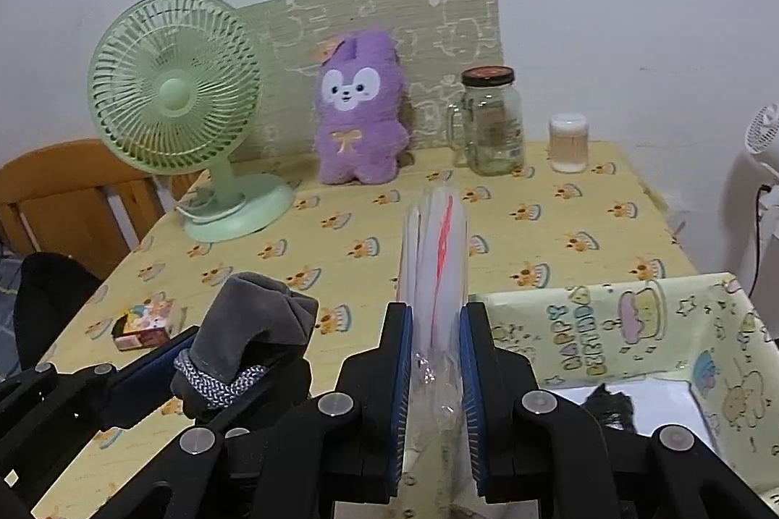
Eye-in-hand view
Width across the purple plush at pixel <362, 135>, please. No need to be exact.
The physical width of the purple plush at pixel <362, 135> comes out to 12 centimeters.

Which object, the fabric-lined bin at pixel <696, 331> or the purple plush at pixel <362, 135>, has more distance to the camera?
Looking at the fabric-lined bin at pixel <696, 331> and the purple plush at pixel <362, 135>, the one further back is the purple plush.

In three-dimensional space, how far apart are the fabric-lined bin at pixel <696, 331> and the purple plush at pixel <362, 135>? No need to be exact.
Measured point to point, the fabric-lined bin at pixel <696, 331> and the purple plush at pixel <362, 135> are 49 centimeters apart.

